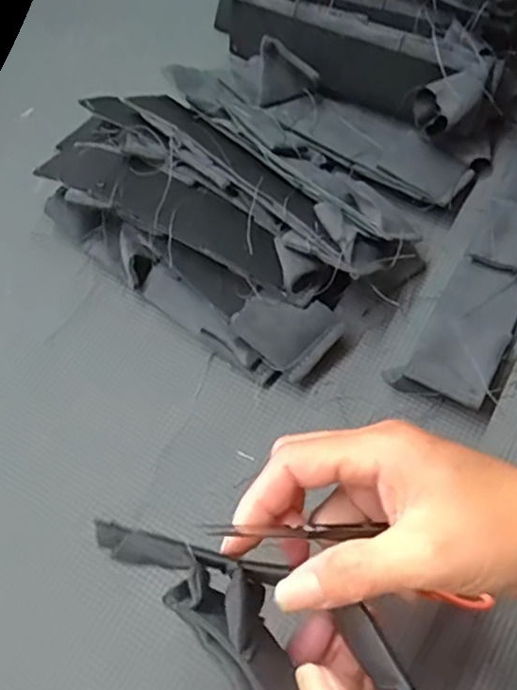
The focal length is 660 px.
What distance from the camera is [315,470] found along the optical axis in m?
0.236

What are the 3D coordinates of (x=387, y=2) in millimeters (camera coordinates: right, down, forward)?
(90, -238, 468)

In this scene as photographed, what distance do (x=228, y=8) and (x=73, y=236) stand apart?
23.4cm

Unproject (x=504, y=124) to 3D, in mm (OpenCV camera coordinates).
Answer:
(170, -153, 459)

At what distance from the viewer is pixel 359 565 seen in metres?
0.213

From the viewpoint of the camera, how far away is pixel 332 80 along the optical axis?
0.494 m

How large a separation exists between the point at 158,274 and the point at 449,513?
25.8cm

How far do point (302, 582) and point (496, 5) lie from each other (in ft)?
1.230

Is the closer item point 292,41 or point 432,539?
point 432,539

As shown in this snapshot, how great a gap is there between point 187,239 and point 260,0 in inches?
8.47

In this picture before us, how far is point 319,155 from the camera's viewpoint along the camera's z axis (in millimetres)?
455

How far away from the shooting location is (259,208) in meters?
0.398

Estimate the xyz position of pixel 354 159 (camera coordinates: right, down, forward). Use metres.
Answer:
(0.064, -0.124, 0.447)

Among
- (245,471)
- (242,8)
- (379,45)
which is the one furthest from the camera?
(242,8)

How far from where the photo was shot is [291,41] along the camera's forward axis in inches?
19.49

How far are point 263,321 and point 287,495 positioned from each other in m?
0.149

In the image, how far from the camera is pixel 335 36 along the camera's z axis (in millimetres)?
477

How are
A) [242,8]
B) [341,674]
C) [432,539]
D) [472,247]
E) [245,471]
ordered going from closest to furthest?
[432,539] → [341,674] → [245,471] → [472,247] → [242,8]

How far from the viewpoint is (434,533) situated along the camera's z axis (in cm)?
20.9

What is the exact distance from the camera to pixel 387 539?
0.705 feet

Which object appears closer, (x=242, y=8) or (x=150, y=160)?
(x=150, y=160)

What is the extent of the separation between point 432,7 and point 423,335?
0.761 feet

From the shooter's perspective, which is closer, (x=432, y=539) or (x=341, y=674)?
(x=432, y=539)
